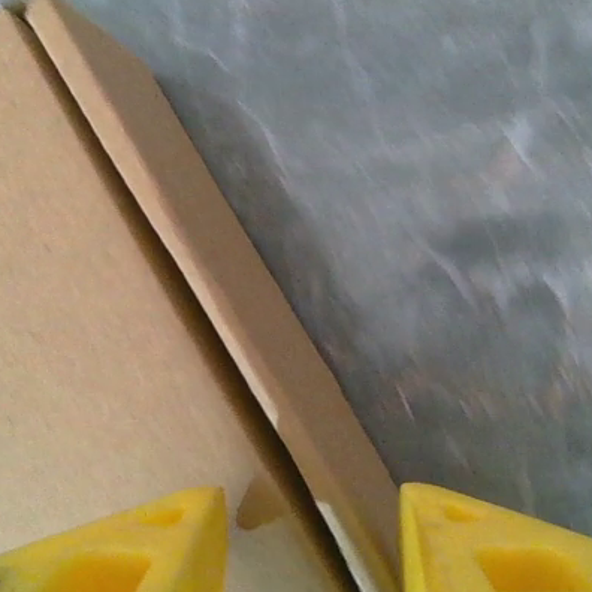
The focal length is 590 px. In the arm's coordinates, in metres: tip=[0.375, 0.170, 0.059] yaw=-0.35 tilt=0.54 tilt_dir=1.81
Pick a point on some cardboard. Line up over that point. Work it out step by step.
Cardboard: pixel (66, 341)
Spot straight below the gripper: (321, 499)
Offset right in the image ~ -0.048 m
Offset up in the image ~ 0.026 m
Image right, in the arm's axes = (cos(yaw), sin(yaw)) = (cos(-0.35), sin(-0.35)) = (0.939, -0.343)
Image up, in the arm's axes = (-sin(yaw), cos(yaw)) = (0.343, 0.939)
Move = offset right * image right + offset up * image up = -0.048 * (0.939, -0.343) + 0.026 * (0.343, 0.939) = (-0.036, 0.041) m
New position = tip + move = (0.375, 0.170) + (-0.036, 0.041) = (0.339, 0.211) m
Distance to move = sqrt((-0.036)**2 + 0.041**2) = 0.055 m
Already lined up (within 0.02 m)? 0.055 >= 0.02, so no
